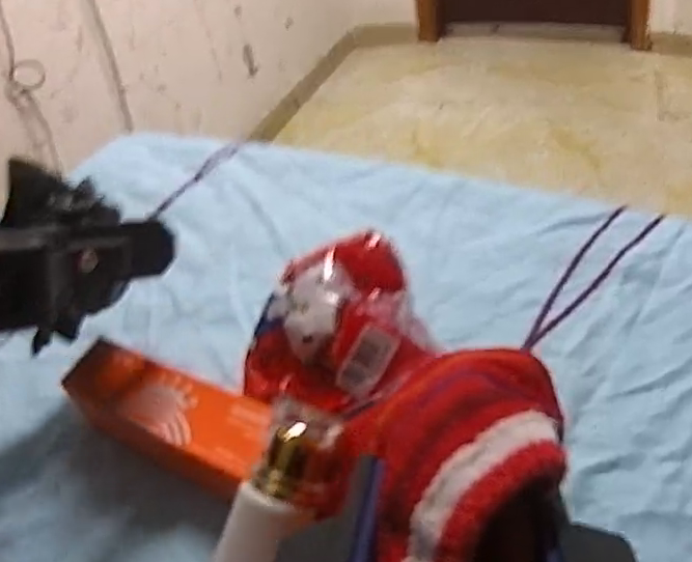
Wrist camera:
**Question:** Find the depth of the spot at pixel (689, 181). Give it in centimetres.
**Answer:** 146.8 centimetres.

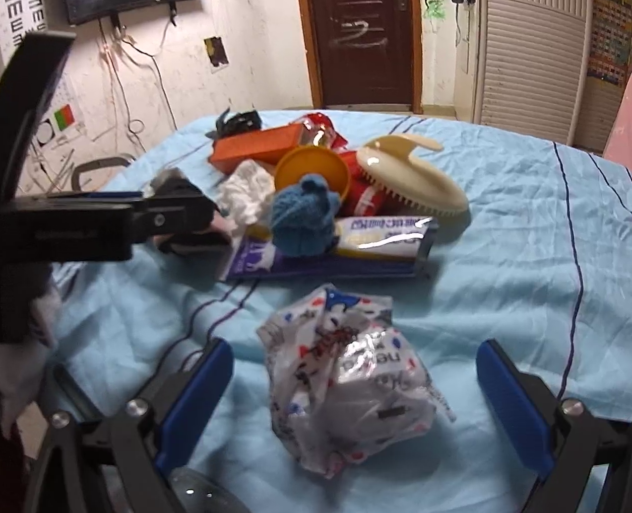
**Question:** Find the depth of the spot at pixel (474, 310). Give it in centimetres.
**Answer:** 12.8 centimetres.

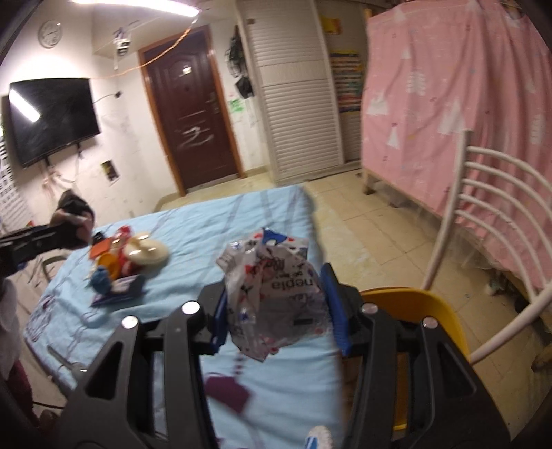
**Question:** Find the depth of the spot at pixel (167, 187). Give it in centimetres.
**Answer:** 246.1 centimetres.

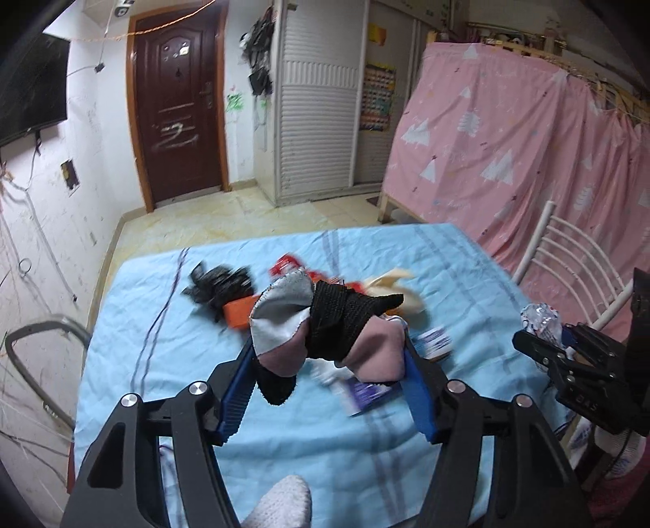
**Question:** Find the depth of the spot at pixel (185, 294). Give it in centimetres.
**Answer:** 23.2 centimetres.

